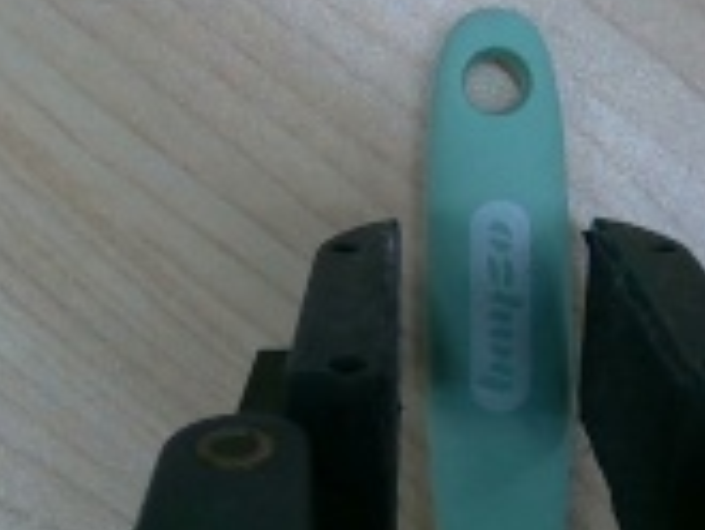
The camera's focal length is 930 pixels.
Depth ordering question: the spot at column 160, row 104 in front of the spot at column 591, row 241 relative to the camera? nope
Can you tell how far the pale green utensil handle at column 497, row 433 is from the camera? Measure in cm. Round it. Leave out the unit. 10
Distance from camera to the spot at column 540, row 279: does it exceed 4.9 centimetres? yep
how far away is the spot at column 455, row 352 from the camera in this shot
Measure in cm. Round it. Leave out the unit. 9
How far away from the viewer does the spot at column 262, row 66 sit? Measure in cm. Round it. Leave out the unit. 11
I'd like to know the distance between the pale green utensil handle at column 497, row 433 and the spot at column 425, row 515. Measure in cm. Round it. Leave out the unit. 3
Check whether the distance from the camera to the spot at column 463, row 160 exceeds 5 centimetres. yep
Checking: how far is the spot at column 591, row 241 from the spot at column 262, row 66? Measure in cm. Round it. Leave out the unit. 5
